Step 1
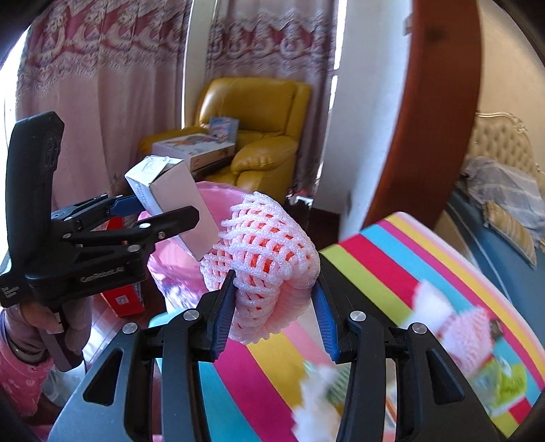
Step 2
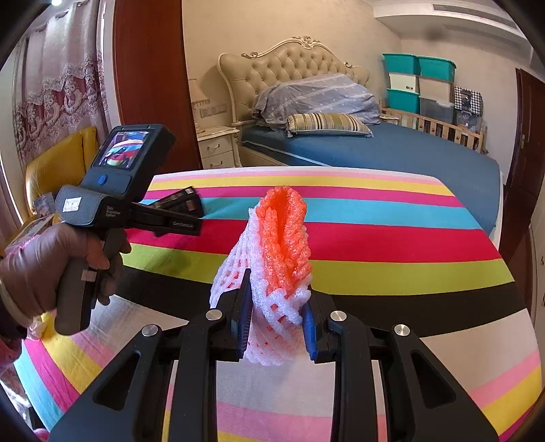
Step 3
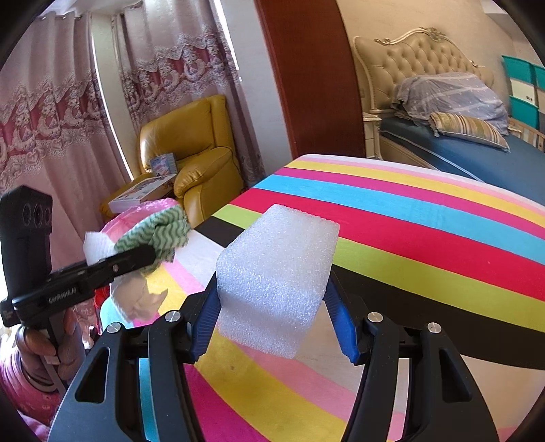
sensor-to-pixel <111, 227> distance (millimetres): 409
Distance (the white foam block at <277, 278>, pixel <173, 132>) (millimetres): 1604
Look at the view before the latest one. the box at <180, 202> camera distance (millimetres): 267
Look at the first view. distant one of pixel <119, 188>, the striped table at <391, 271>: pixel <119, 188>
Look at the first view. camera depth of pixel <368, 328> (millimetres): 68
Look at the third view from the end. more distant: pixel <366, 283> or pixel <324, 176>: pixel <324, 176>
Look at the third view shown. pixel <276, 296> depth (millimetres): 81
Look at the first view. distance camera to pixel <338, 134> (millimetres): 1303
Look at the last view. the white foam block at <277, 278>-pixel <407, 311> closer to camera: white foam block at <277, 278>
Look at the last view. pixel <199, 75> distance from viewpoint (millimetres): 1334
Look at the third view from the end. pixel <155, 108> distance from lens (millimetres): 1127
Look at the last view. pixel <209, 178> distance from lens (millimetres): 1008
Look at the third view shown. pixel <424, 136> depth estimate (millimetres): 953
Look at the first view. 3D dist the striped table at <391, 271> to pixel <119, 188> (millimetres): 1428
